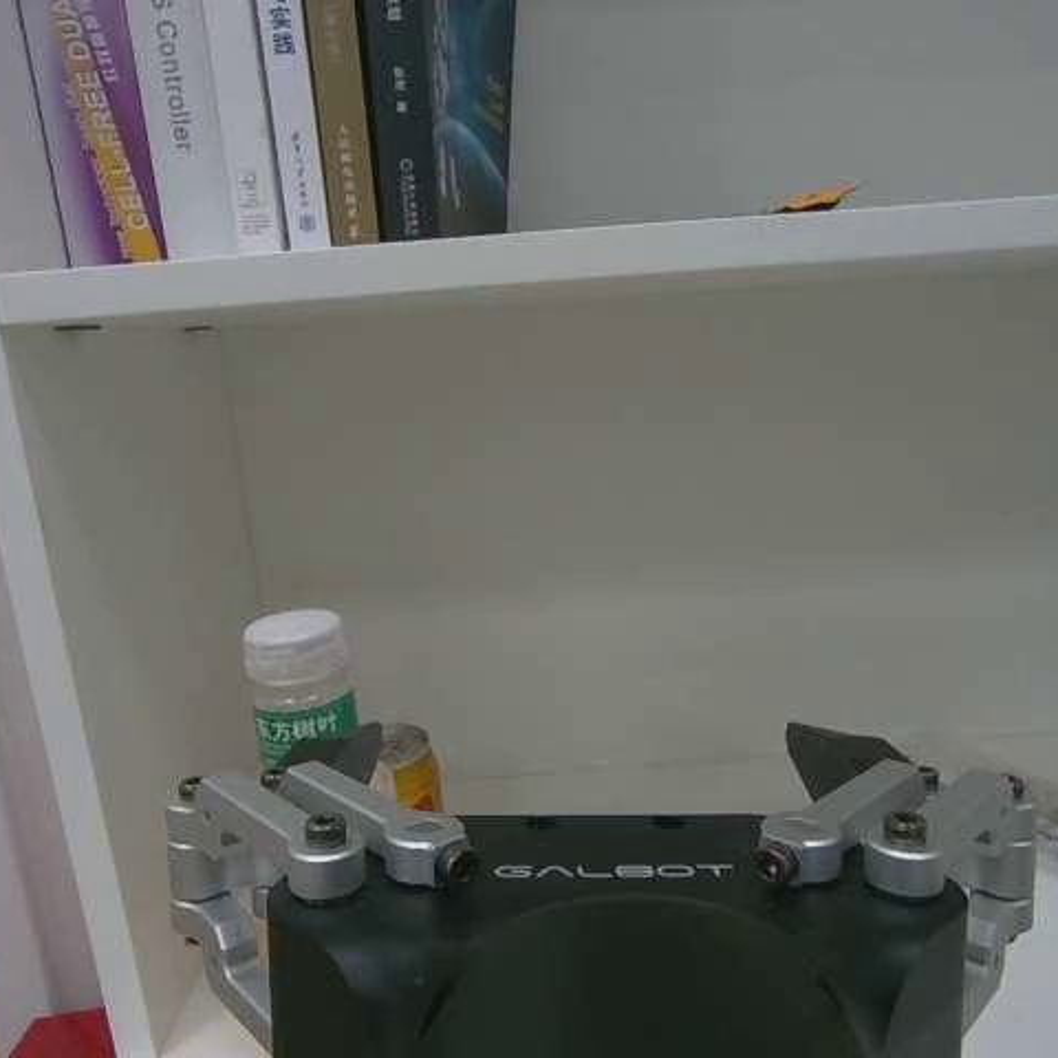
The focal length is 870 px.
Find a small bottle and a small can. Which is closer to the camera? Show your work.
Small bottle: pixel (296, 651), depth ≈ 33.3 cm
Small can: pixel (408, 770), depth ≈ 46.1 cm
Comparison: 33.3 < 46.1
Closer to the camera: small bottle
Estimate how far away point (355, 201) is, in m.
0.357
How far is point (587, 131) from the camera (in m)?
0.526
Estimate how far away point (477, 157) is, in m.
0.463
